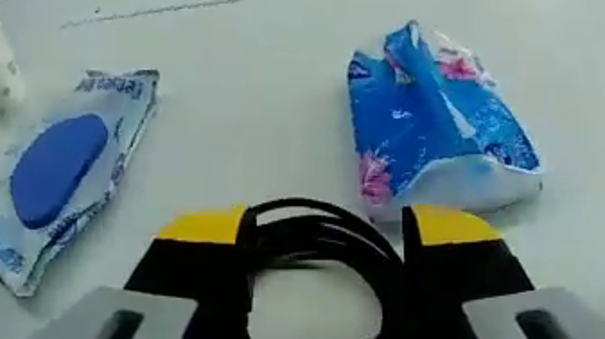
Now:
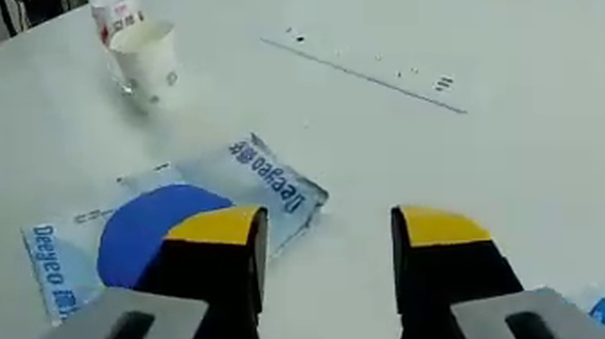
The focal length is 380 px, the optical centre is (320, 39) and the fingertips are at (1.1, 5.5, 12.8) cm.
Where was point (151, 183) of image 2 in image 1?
[30, 139]
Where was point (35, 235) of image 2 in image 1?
out of view
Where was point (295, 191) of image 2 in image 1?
[134, 83]
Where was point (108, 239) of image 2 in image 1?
[16, 187]
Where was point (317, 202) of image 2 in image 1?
[153, 81]
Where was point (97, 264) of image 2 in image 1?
[17, 213]
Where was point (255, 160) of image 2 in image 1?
[97, 83]
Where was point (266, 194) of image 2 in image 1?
[115, 96]
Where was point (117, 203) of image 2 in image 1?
[12, 166]
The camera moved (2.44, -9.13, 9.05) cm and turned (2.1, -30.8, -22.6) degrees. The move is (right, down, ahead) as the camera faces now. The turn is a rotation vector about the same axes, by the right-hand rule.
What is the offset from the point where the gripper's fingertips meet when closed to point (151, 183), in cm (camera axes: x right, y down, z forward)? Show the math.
Same point in image 1: (30, 139)
Lens distortion: too large to triangulate
Depth ≈ 27.0 cm
Right of the camera ≈ -13.7 cm
Down from the camera ≈ 11.7 cm
Offset = (right, down, depth) - fingertips = (-13.7, 11.7, 27.0) - (1.1, 5.5, 12.8) = (-14.8, 6.2, 14.2) cm
Would the fingertips close on that exact spot? no
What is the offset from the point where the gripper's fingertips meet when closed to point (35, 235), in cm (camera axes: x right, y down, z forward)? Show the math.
Same point in image 1: out of view, so can't triangulate
Depth ≈ 19.7 cm
Right of the camera ≈ -21.7 cm
Down from the camera ≈ 14.9 cm
Offset = (right, down, depth) - fingertips = (-21.7, 14.9, 19.7) - (1.1, 5.5, 12.8) = (-22.8, 9.4, 6.9) cm
Would the fingertips close on that exact spot? no
